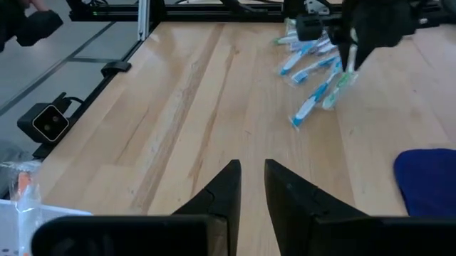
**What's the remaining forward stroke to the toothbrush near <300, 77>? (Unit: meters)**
0.33 meters.

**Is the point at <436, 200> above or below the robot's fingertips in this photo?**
Below.

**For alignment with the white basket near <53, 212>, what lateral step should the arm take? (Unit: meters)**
Left: 0.15 meters.

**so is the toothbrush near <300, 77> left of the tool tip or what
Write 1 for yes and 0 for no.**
0

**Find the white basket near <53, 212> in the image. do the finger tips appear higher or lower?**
Higher.

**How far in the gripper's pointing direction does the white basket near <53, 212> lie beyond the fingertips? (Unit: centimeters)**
5 centimeters.

